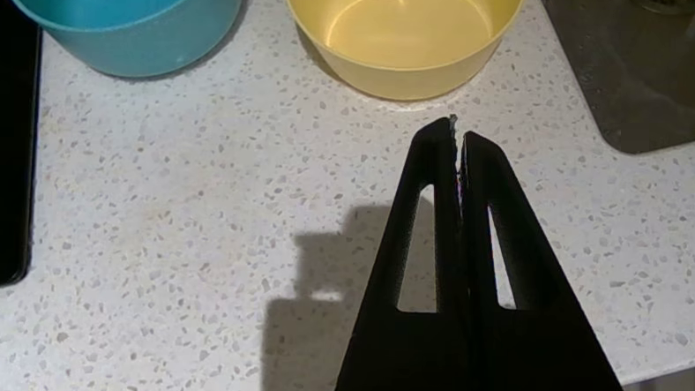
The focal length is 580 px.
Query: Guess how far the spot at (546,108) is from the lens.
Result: Roughly 276 mm
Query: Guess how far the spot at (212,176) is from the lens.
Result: Roughly 282 mm
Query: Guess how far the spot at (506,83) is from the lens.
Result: Roughly 285 mm
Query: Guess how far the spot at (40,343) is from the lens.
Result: Roughly 257 mm
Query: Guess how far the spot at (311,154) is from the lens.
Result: Roughly 282 mm
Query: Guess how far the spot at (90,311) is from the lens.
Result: Roughly 261 mm
